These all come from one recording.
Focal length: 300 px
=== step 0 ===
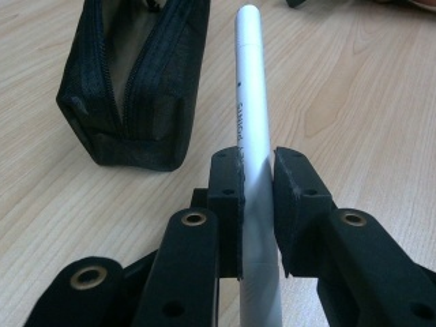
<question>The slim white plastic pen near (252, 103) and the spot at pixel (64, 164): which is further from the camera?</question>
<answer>That would be the spot at pixel (64, 164).</answer>
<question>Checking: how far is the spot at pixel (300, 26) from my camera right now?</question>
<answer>Somewhere near 11.8 inches.</answer>
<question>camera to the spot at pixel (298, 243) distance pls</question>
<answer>It's 3.1 inches away.</answer>
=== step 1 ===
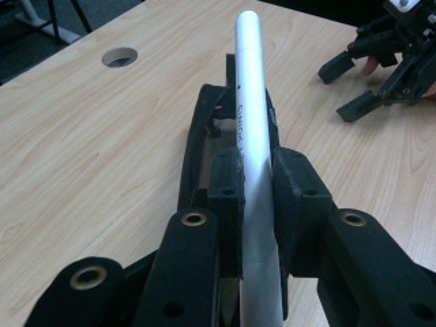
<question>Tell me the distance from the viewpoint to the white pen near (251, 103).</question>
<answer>About 4.7 inches.</answer>
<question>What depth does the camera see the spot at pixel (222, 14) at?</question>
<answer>18.8 inches or so.</answer>
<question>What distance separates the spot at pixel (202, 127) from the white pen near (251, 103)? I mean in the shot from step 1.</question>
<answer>I'd say 4.5 inches.</answer>
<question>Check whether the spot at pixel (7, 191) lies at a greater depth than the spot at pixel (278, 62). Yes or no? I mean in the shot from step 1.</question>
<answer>no</answer>
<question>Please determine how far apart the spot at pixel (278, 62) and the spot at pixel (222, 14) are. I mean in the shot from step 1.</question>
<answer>6.0 inches</answer>
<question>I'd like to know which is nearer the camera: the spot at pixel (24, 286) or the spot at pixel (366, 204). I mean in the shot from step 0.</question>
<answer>The spot at pixel (24, 286) sits closer.</answer>
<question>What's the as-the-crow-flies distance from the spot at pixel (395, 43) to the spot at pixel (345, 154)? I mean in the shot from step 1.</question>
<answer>That's roughly 5.3 inches.</answer>
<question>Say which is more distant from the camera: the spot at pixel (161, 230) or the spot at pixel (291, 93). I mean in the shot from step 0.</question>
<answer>The spot at pixel (291, 93) is further away.</answer>
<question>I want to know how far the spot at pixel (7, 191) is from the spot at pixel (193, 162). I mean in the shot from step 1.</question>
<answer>I'd say 7.8 inches.</answer>
